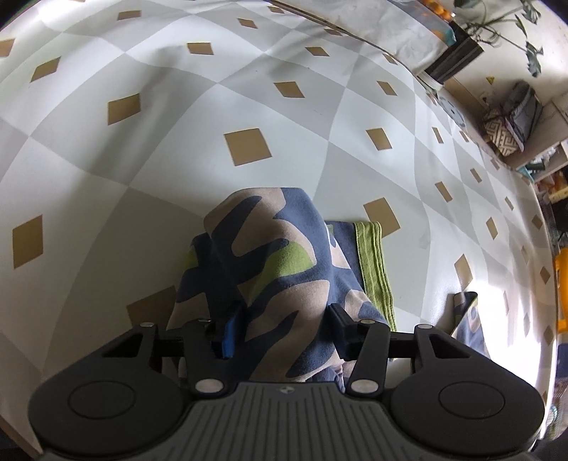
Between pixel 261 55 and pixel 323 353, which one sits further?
pixel 261 55

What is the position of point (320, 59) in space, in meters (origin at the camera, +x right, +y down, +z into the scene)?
(0.070, -0.377, 0.434)

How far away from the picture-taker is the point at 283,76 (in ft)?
1.246

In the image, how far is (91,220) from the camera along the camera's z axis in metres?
0.189

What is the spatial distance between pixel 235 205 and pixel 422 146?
47.5 centimetres

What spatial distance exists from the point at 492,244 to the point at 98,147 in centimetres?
68.1

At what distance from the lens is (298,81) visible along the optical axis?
38.5 cm

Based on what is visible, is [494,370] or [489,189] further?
[489,189]

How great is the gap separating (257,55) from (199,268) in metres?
0.421

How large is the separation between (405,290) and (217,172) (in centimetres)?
23.6

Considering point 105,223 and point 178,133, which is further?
point 178,133

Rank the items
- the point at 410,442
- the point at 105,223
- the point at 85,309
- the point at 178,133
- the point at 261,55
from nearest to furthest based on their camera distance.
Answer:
the point at 410,442 → the point at 85,309 → the point at 105,223 → the point at 178,133 → the point at 261,55

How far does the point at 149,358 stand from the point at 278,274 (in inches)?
2.82

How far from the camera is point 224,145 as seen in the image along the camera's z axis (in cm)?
24.8

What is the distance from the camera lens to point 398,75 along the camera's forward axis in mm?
521

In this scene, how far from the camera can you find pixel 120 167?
214mm

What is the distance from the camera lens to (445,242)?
329 mm

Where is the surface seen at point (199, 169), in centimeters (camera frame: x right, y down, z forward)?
(-8.1, -7.2, 23.1)

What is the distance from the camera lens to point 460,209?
17.23 inches

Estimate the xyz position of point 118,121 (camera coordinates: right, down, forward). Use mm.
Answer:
(-193, -144, 234)

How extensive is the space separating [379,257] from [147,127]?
11.27 inches

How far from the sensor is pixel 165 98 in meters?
0.255

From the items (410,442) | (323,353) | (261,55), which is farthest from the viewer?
(261,55)
